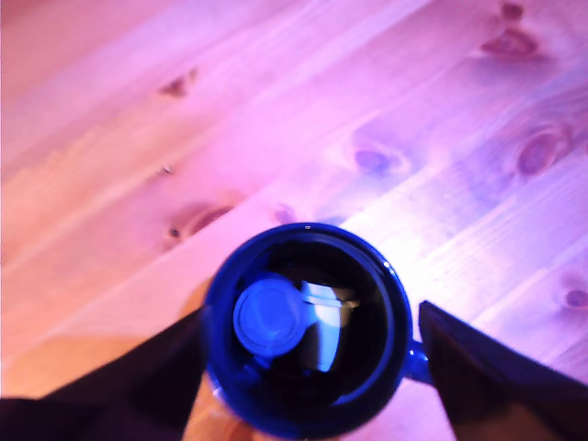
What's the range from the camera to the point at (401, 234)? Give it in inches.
10.0 inches
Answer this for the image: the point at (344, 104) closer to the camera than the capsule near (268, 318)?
Nope
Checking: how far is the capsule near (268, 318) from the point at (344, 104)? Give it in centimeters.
15.0 centimeters
